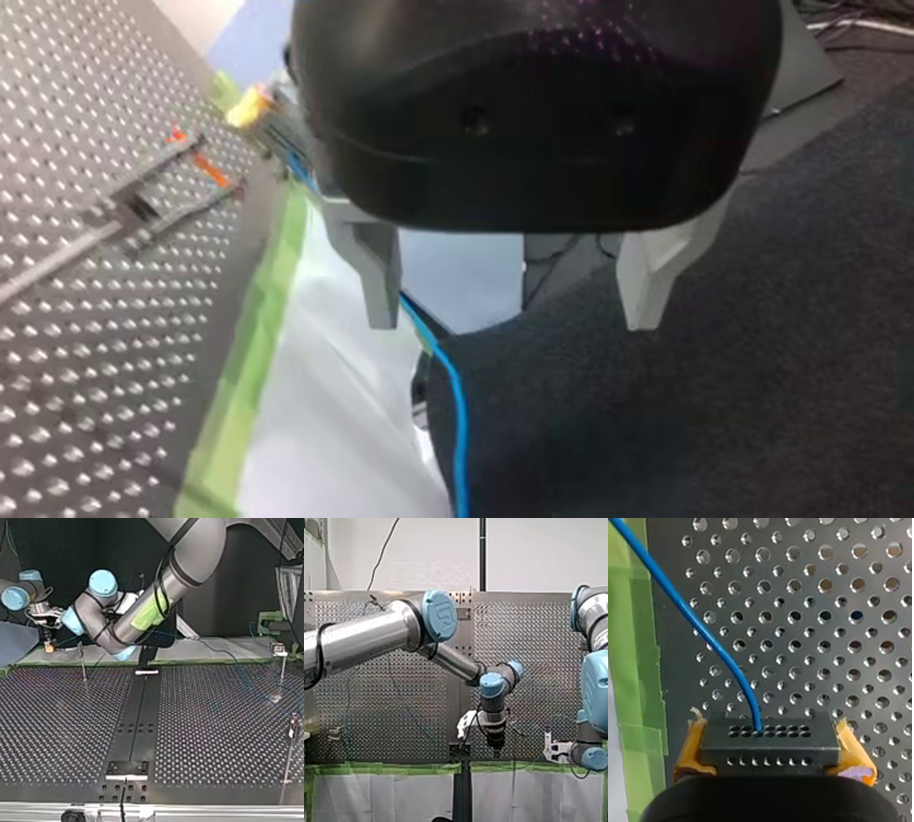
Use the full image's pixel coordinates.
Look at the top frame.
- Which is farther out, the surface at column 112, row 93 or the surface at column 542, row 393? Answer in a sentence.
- The surface at column 542, row 393 is the more distant one.
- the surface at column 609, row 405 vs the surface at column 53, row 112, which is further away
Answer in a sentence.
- The surface at column 609, row 405, it's more distant.
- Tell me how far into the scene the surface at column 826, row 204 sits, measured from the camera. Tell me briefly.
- 76 centimeters from the camera.
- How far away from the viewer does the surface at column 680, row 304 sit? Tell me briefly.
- Estimated at 76 centimeters.
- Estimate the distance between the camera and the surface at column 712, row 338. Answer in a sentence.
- That's 73 centimeters.
